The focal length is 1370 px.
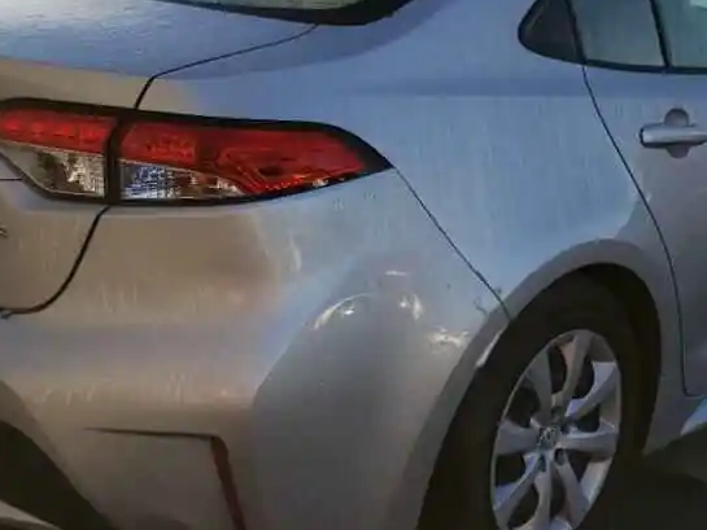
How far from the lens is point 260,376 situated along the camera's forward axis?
7.94ft

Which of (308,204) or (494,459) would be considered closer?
(308,204)

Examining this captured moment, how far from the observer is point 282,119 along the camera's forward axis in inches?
96.3

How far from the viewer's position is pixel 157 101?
2400 millimetres

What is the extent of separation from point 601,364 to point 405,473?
0.70 metres

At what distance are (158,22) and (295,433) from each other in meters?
0.85

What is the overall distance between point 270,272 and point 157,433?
13.7 inches

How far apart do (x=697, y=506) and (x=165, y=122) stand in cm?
206

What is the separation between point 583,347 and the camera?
3113mm

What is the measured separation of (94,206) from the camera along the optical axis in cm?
244

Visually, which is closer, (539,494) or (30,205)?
(30,205)

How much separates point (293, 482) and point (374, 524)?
0.26 m

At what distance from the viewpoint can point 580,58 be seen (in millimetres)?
3068

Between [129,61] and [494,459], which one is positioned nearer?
[129,61]

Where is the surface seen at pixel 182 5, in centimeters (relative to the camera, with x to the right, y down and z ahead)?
(-35, -53, 284)

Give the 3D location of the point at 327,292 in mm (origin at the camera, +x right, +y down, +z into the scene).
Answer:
(-46, 49, 2474)

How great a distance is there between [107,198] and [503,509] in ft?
3.84

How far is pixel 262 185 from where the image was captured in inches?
95.6

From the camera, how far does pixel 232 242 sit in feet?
7.88

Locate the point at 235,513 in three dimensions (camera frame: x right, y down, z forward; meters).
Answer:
(-0.22, 0.46, 2.53)

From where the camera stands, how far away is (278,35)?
264 centimetres
